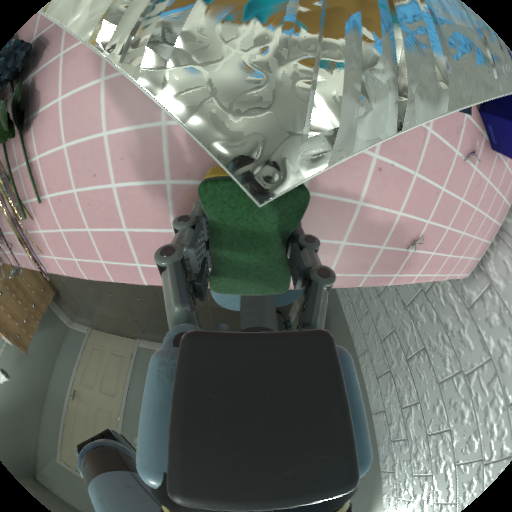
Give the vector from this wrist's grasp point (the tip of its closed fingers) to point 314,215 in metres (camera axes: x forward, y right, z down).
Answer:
(0.006, 0.052, -0.014)

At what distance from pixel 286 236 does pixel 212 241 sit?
4.8 centimetres

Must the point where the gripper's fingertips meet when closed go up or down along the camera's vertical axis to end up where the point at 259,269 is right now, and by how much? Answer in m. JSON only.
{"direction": "down", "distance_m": 0.028}

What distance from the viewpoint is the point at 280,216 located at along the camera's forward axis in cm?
11.4

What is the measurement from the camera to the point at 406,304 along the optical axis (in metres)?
0.418

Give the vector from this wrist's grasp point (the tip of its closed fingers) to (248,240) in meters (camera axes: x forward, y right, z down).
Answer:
(-0.021, 0.001, 0.008)

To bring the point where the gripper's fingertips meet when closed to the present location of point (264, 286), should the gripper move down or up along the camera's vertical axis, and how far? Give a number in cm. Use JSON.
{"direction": "down", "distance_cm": 4.2}

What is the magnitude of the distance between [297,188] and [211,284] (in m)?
0.097

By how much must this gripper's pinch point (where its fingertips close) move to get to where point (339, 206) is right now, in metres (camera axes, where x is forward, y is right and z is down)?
(0.000, 0.072, -0.021)

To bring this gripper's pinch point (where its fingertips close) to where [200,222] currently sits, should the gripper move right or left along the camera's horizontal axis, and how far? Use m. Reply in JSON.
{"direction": "left", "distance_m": 0.029}

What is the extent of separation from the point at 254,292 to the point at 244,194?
8.3 cm

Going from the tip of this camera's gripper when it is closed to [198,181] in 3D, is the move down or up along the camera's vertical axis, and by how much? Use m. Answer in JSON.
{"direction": "up", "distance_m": 0.034}

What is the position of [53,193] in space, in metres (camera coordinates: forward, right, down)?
(0.114, -0.200, -0.062)

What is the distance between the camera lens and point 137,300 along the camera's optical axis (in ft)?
4.794

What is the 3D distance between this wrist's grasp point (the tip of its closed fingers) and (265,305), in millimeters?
686

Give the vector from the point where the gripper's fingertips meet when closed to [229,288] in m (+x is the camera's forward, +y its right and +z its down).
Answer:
(0.010, -0.015, 0.044)

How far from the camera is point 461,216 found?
145 millimetres

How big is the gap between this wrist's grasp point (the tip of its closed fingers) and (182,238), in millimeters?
57

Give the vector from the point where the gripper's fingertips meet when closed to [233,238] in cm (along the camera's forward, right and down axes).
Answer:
(-2.2, -0.8, 0.7)

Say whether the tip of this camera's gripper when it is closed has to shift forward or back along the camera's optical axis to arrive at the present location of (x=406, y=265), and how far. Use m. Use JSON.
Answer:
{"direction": "forward", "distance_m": 0.050}
